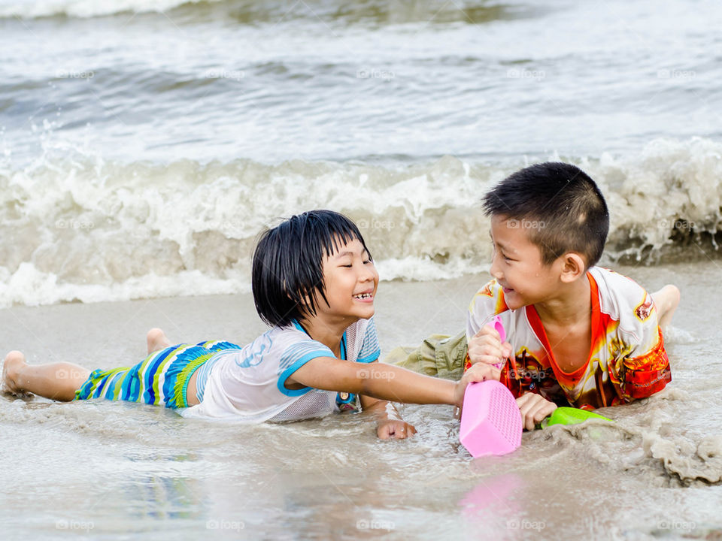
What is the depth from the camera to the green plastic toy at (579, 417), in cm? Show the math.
Opposite edges: (541, 426), (610, 419)
Physical size across the line of sight ≈ 24.1 cm
Size in the image = √((610 - 541)² + (426 - 419)²) = 69 px
Focal length ≈ 770 px
Distance = focal length · physical size / size in the image = 770 · 24.1 / 69 = 268.9 cm
